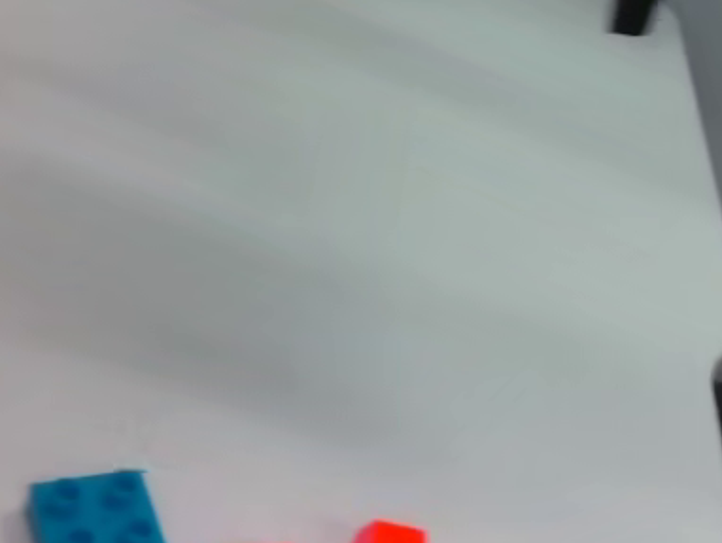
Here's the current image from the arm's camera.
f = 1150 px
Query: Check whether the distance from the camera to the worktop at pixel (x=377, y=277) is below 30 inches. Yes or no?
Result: yes
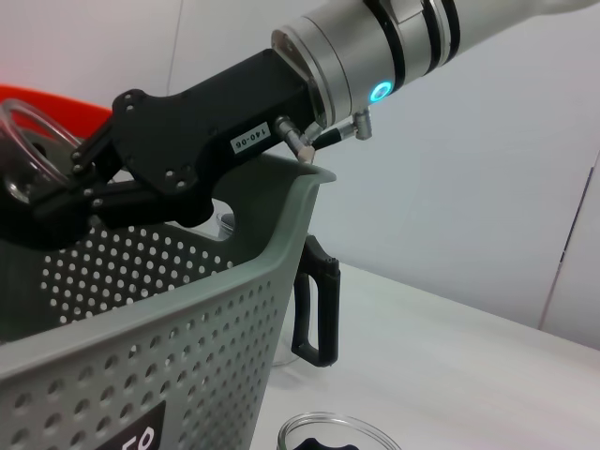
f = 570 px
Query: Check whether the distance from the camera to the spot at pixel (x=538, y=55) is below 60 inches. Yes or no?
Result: yes
